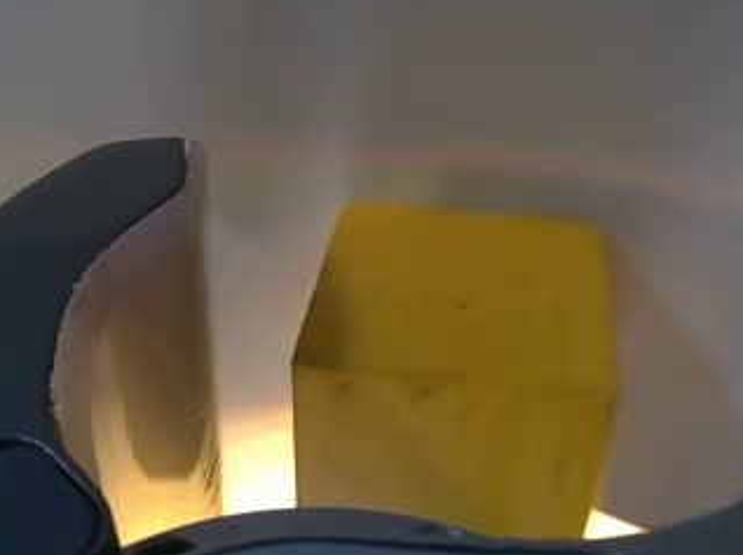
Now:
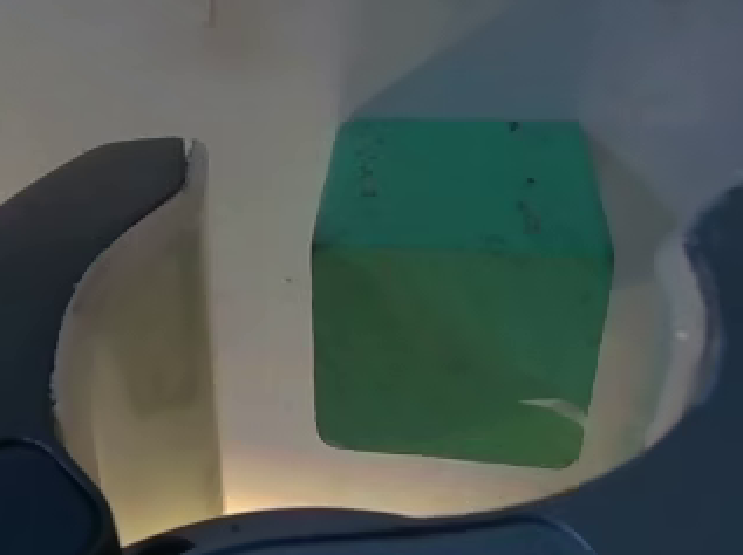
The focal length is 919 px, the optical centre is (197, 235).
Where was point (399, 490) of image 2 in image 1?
out of view
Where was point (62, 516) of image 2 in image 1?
on the gripper
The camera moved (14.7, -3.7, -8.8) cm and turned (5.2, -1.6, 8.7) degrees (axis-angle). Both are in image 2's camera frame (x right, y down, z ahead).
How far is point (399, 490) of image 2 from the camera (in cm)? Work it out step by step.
Match in image 1: out of view, so can't triangulate
Estimated depth ≈ 19.9 cm
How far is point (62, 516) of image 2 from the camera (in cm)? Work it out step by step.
Match in image 1: it moves with the camera, so can't triangulate
Estimated depth ≈ 6.8 cm
